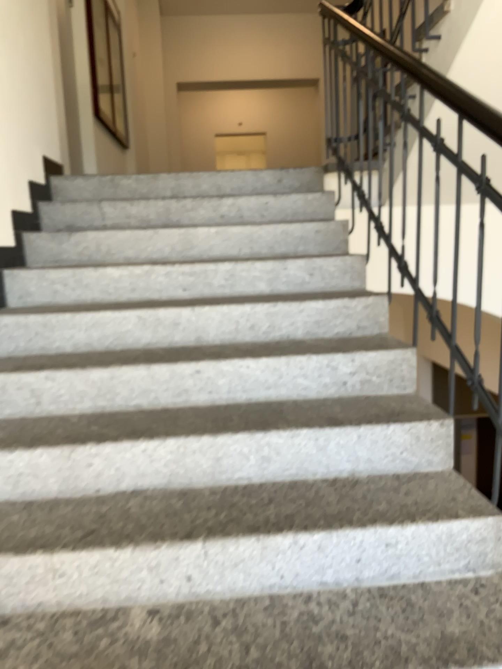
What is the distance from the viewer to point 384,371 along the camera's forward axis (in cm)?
193

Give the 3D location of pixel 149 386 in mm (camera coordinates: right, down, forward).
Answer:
(-341, 202, 1901)

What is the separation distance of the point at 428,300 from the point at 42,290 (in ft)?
4.44

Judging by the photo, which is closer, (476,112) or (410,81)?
(476,112)

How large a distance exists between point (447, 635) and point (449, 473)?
1.57 feet

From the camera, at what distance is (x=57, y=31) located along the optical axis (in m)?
3.20

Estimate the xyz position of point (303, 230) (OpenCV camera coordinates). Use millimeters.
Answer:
(225, -409, 2369)

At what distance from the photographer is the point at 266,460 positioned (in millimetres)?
1625

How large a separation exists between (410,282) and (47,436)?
1.12 meters

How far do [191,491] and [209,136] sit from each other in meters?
1.61

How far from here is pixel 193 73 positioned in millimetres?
3191

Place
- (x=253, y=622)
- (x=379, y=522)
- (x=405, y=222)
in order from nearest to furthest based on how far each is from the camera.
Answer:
(x=253, y=622), (x=379, y=522), (x=405, y=222)

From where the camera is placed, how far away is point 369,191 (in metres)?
2.24

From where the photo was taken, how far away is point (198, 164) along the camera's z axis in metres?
2.34

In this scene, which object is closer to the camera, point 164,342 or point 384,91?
point 164,342

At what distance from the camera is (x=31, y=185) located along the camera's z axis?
203 cm

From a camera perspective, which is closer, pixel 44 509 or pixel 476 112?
pixel 44 509

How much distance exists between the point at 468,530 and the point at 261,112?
6.90 feet

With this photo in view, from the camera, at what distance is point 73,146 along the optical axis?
3.04 metres

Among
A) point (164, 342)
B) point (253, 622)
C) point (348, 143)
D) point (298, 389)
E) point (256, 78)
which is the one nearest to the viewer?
point (253, 622)

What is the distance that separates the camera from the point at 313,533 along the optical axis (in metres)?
1.40

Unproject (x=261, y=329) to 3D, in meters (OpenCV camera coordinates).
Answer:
(0.04, 0.01, 1.88)

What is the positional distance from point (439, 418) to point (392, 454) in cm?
22
